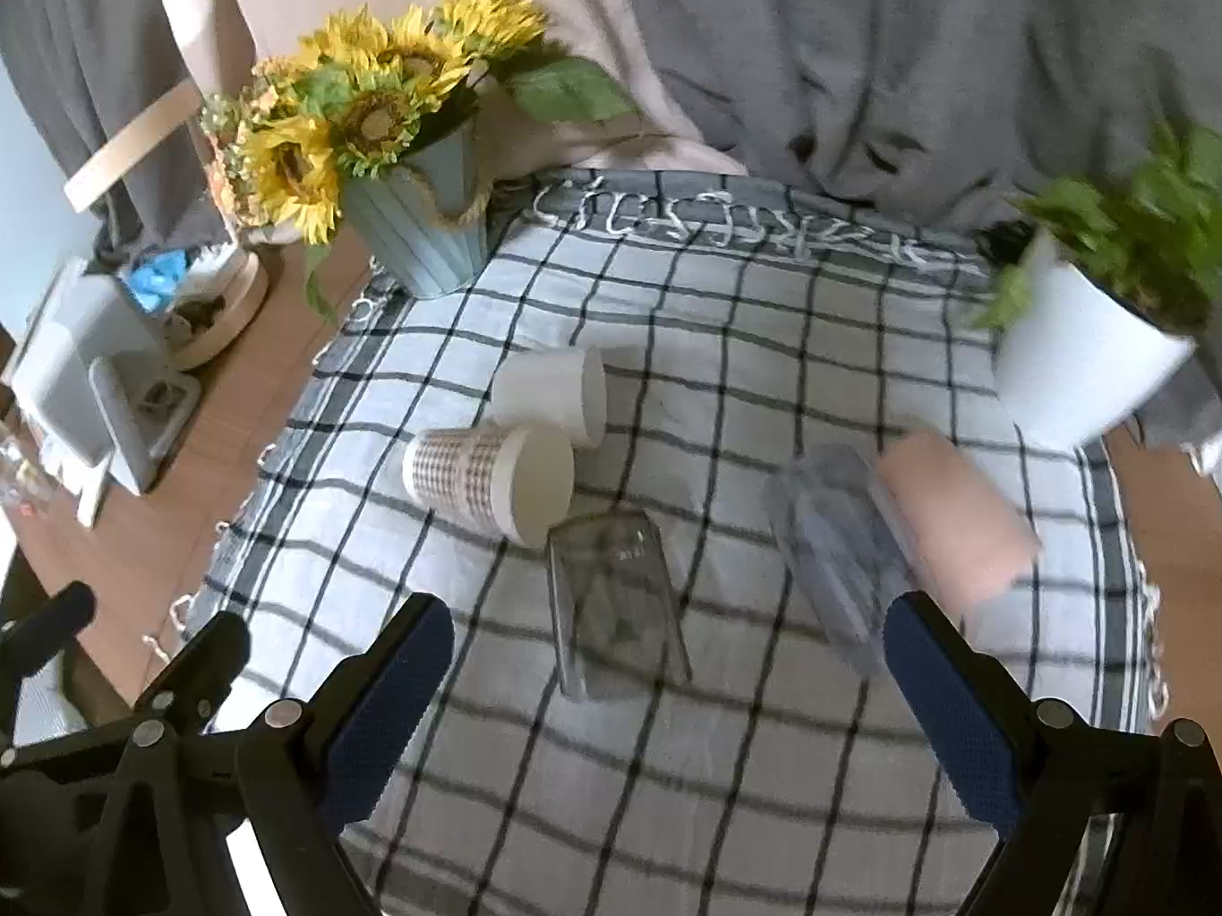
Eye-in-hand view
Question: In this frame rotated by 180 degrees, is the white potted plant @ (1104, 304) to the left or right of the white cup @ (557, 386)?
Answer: left

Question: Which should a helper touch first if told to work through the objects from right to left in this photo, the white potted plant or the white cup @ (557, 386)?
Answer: the white potted plant

